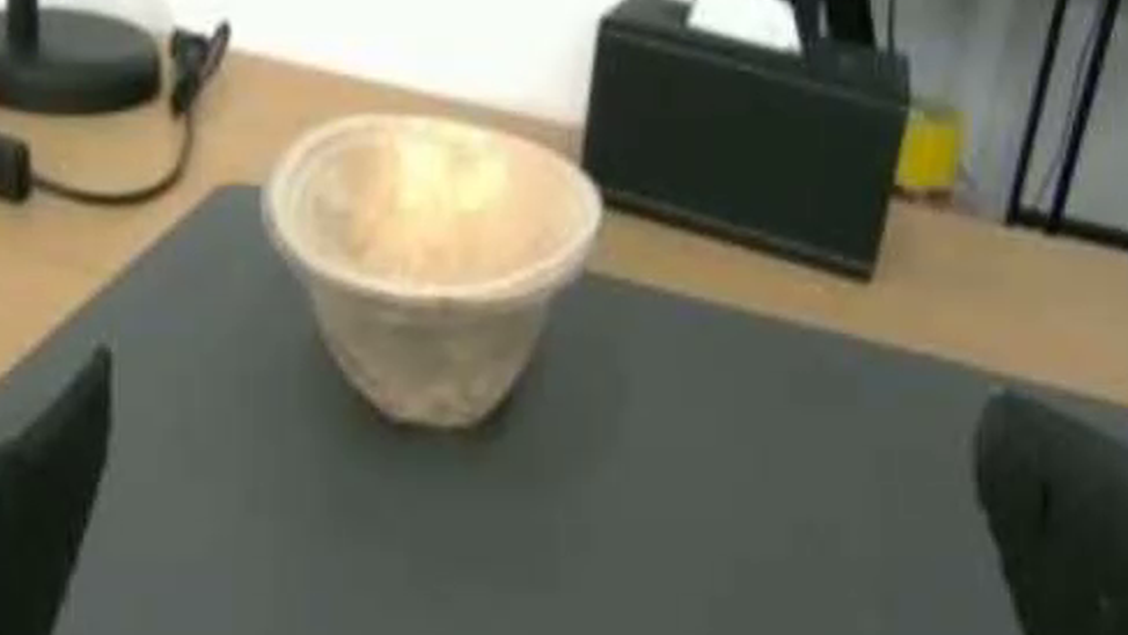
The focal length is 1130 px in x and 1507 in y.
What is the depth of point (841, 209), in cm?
71.2
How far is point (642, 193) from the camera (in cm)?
75.2
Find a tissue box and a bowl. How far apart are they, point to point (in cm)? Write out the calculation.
Tissue box: pixel (728, 140), depth ≈ 72.4 cm
Bowl: pixel (434, 232), depth ≈ 57.7 cm
Difference across the image ≈ 19.7 cm
Depth difference = 72.4 − 57.7 = 14.7 cm
Distance = √(difference across the image² + depth difference²) = √(19.7² + 14.7²) = 24.6 cm
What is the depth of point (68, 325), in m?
0.534
